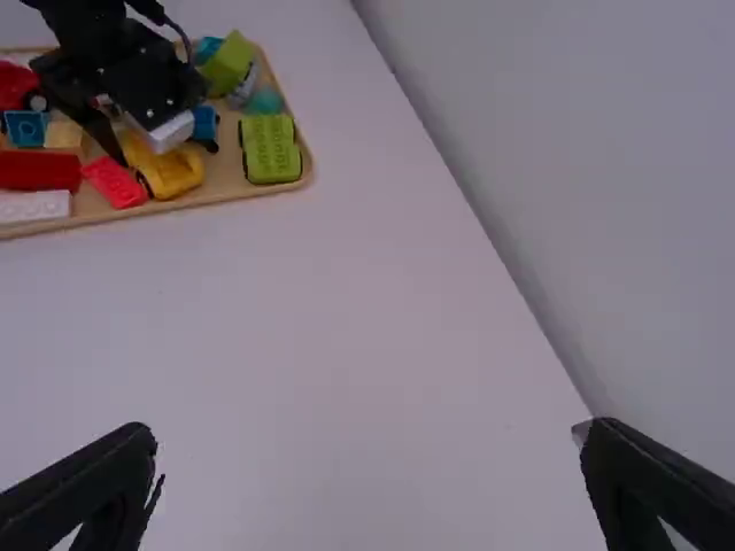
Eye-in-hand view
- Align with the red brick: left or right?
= left
